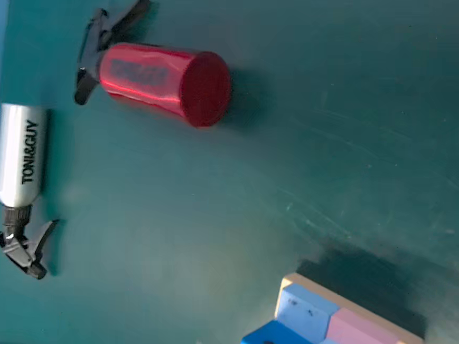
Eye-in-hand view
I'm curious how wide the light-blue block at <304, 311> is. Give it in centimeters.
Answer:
Probably around 2.7 cm.
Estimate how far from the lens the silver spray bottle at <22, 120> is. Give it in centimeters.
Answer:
I'd say 40.1 cm.
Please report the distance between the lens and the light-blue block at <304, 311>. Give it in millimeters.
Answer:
About 181 mm from the camera.
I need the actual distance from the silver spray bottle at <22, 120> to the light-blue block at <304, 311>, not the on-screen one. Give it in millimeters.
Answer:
Roughly 376 mm.
